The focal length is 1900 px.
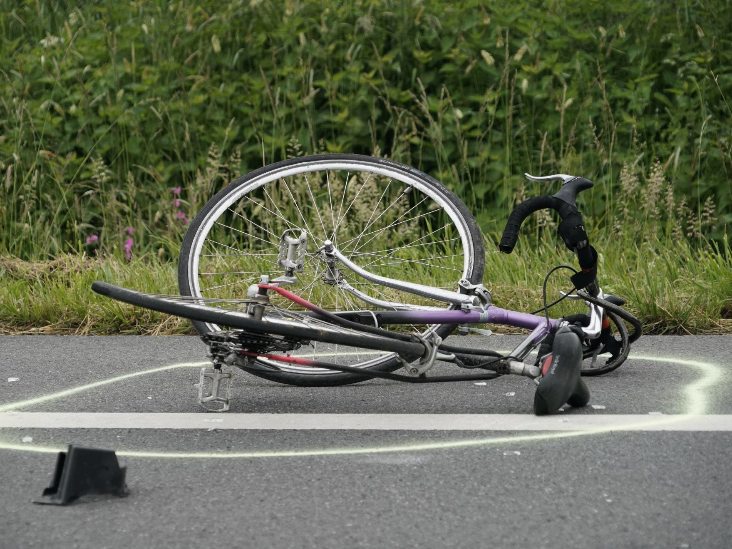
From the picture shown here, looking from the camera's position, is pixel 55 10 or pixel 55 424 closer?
pixel 55 424

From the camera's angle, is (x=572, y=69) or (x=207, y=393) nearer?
(x=207, y=393)

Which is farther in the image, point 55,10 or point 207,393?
point 55,10

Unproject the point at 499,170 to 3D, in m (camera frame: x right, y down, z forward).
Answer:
(0.86, -0.68, 12.29)

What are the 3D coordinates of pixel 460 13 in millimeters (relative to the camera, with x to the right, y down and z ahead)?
(664, -1823, 13273)

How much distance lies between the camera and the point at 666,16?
13.2 m

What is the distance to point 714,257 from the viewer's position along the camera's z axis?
11129 mm

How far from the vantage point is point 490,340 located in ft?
28.3

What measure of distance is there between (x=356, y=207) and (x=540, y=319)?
473cm

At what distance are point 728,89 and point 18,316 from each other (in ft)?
17.5

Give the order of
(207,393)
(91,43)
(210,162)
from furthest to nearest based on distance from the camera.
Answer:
1. (91,43)
2. (210,162)
3. (207,393)

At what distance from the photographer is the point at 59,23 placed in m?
15.9

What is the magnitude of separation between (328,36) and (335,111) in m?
0.58

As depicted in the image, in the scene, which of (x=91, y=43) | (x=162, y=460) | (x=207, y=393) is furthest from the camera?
(x=91, y=43)

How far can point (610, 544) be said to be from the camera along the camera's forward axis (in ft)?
14.0

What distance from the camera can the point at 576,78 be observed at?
12741 mm

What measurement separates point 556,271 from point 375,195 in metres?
2.08

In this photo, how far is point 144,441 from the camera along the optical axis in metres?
5.85

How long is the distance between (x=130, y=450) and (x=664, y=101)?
7.40 metres

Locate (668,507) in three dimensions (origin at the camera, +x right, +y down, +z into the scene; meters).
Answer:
(0.75, 0.57, 4.69)

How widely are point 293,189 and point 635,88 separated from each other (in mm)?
2425

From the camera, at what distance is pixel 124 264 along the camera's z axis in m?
10.7

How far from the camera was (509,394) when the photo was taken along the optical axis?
267 inches
